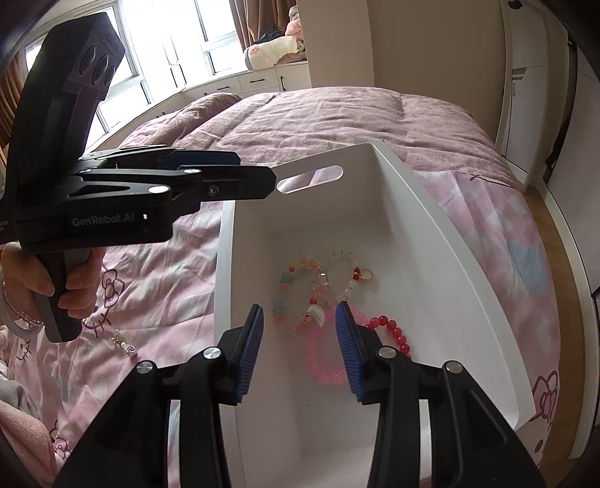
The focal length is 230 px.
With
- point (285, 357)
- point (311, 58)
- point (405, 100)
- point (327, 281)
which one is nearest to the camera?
point (285, 357)

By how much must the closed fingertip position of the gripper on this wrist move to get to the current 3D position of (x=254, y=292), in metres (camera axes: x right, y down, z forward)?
(-0.041, 0.001, 0.072)

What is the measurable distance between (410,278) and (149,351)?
1.129 ft

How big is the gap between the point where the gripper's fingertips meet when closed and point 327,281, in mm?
125

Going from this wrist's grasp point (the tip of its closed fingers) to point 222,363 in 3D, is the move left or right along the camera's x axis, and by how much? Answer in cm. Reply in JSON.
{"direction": "left", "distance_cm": 2.9}

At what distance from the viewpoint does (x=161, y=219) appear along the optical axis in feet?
0.23

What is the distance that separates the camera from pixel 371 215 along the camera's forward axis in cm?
28.9

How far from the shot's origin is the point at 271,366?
183 mm

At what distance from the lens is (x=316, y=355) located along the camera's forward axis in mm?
206

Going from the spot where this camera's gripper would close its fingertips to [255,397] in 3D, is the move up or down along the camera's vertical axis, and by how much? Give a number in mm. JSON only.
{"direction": "down", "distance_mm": 64}

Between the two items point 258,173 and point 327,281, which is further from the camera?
point 327,281

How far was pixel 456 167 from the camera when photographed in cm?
30.6

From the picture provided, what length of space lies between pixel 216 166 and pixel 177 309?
0.826 feet

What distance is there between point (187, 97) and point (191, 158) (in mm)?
2410

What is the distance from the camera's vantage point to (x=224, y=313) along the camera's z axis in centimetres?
14.6

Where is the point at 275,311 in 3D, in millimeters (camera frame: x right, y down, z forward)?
(-26, 66, 244)

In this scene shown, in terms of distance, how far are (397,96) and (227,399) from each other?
33.94 inches

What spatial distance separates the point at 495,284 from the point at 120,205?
0.954ft

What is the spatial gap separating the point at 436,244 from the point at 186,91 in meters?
2.53

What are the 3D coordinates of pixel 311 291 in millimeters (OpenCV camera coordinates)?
(13, 45, 246)

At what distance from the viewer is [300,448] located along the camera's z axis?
6.02 inches

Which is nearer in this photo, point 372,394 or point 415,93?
point 372,394

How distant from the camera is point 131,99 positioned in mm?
1653

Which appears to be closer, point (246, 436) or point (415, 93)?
point (246, 436)

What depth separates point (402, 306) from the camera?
0.21 meters

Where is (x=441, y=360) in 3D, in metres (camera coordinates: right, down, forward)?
(0.131, 0.102, 0.165)

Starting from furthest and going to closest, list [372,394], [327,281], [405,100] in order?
[405,100] > [327,281] > [372,394]
